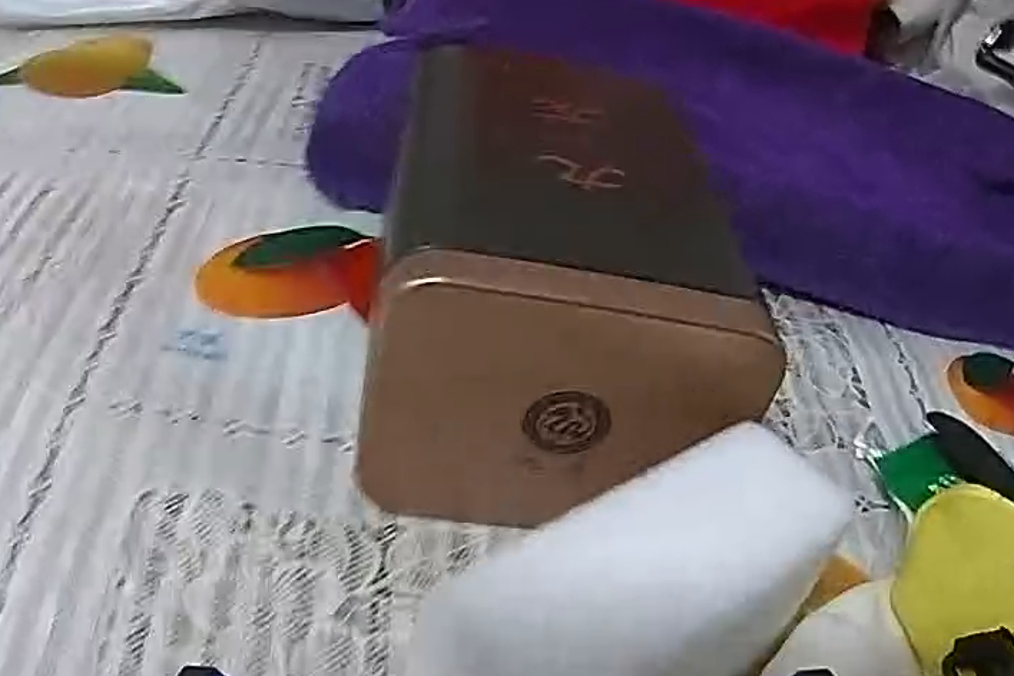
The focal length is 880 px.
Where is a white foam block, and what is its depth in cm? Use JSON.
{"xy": [622, 619], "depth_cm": 12.9}
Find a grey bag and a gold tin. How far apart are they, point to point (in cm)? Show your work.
Grey bag: at (994, 2), depth ≈ 41.8 cm
Gold tin: at (563, 315), depth ≈ 15.6 cm
Difference across the image ≈ 37.4 cm
Depth difference = 41.8 − 15.6 = 26.2 cm
Straight-line distance = √(difference across the image² + depth difference²) = √(37.4² + 26.2²) = 45.7 cm
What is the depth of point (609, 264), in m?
0.16
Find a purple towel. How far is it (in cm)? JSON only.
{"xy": [738, 129], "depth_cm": 37.9}
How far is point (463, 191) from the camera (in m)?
0.17
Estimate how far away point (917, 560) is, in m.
0.18
